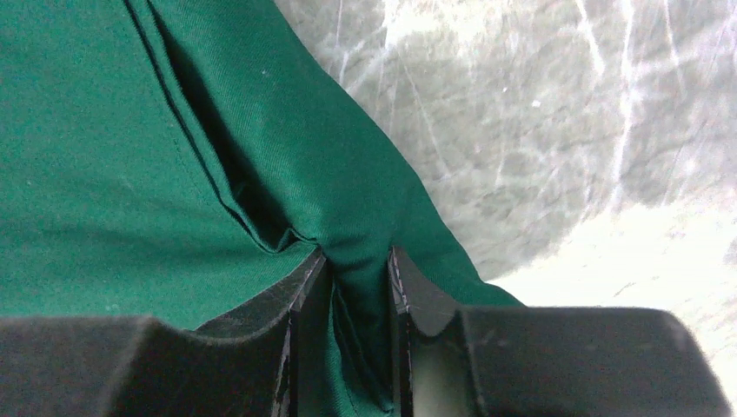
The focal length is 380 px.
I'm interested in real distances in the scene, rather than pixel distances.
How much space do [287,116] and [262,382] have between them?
0.09m

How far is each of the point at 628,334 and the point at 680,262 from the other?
16.9 cm

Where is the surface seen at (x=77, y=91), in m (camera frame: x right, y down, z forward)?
(-0.144, -0.056, 0.181)

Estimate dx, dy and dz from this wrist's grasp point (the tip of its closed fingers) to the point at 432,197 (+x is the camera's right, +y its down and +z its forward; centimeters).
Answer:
(3.4, -2.3, 3.7)

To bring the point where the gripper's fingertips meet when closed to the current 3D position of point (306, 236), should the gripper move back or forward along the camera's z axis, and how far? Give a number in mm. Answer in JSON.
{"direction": "back", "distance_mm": 22}

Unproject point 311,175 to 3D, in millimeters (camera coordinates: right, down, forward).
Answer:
(-20, -10, 120)

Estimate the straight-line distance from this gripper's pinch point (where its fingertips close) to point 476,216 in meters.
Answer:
0.07

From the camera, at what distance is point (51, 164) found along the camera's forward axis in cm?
19.7

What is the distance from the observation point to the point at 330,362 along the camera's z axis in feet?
0.41

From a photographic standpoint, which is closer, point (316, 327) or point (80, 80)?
point (316, 327)

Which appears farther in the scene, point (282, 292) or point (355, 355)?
point (355, 355)

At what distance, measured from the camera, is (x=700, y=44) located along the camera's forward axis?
0.14 meters

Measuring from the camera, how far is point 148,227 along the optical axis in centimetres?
18.3

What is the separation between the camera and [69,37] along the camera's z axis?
17.3 cm

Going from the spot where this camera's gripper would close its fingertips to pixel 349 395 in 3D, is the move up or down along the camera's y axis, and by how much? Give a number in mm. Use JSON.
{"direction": "down", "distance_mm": 45}

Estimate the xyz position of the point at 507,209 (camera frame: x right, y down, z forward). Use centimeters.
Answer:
(6.2, 0.1, 17.7)

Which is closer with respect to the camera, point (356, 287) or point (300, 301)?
point (300, 301)

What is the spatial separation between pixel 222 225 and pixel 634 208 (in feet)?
0.59

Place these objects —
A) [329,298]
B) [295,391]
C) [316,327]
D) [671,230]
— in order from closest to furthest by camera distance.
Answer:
1. [295,391]
2. [316,327]
3. [329,298]
4. [671,230]

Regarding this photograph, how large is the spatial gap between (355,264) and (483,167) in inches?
3.42

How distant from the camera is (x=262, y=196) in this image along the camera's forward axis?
14.0 cm

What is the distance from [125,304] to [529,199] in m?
0.21

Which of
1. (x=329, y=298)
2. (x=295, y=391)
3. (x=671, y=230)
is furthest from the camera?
(x=671, y=230)

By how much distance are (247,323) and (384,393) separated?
6.7 centimetres

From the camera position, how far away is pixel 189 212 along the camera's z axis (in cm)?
17.2

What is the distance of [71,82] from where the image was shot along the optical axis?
0.592 feet

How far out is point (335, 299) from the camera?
0.424 feet
